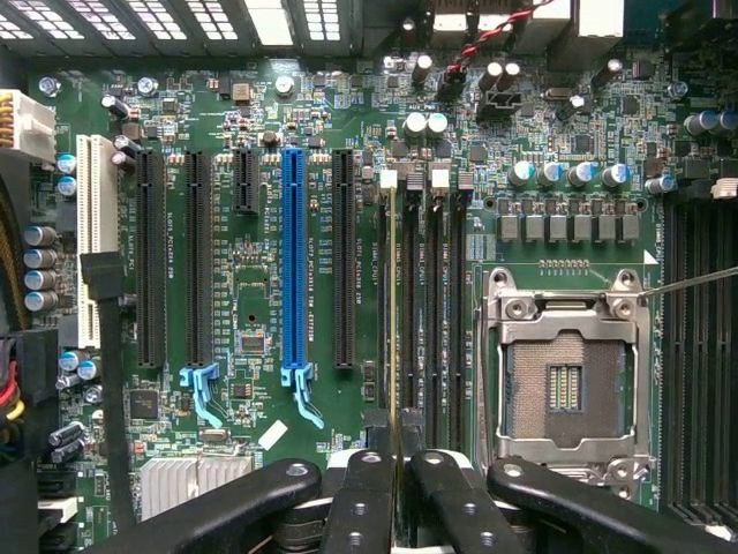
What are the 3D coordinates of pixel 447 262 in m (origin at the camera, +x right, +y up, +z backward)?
(0.035, 0.009, -0.199)

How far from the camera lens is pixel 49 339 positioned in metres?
0.190

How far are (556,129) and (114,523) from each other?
0.260 metres

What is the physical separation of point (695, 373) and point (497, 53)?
16.7 centimetres

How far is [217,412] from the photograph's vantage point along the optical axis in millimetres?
199

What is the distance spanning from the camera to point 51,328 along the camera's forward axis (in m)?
0.194

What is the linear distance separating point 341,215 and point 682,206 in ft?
0.484

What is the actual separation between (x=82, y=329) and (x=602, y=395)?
0.730 feet

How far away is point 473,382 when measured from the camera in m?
0.200

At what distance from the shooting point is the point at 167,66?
0.197 meters

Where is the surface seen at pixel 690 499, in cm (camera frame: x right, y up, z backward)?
(14.3, -9.6, -19.9)

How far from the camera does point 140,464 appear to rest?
0.654 feet

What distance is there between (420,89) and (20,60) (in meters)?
0.174

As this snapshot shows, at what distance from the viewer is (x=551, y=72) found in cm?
19.9

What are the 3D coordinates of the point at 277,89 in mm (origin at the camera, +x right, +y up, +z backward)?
(-39, 84, -197)

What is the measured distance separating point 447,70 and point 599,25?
57 millimetres

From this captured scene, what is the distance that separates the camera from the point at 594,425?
198 mm

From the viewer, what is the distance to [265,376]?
0.200 meters
